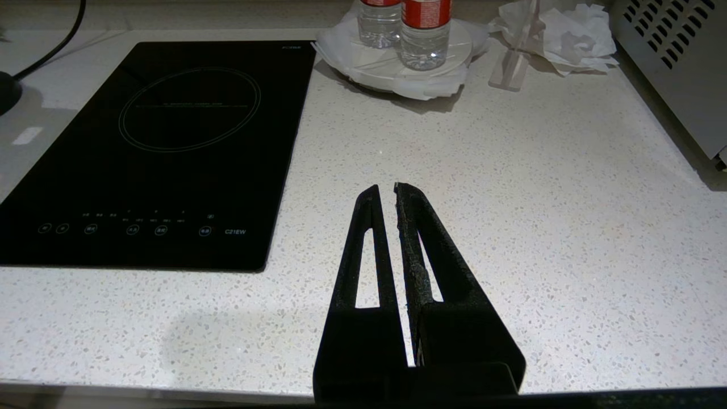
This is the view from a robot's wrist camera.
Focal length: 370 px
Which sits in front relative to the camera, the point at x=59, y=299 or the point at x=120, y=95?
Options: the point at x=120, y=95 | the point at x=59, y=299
the point at x=59, y=299
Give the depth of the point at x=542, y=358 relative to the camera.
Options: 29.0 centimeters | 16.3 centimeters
29.0 centimeters
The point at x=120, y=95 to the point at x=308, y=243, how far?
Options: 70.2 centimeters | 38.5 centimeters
38.5 centimeters
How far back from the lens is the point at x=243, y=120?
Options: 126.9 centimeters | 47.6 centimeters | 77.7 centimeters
47.6 centimeters
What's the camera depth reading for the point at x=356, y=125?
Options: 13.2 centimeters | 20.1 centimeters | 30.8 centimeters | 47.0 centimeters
47.0 centimeters
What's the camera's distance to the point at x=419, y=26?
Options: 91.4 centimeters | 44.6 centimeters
44.6 centimeters
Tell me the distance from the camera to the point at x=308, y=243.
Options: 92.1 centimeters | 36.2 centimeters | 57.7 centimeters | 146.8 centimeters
36.2 centimeters
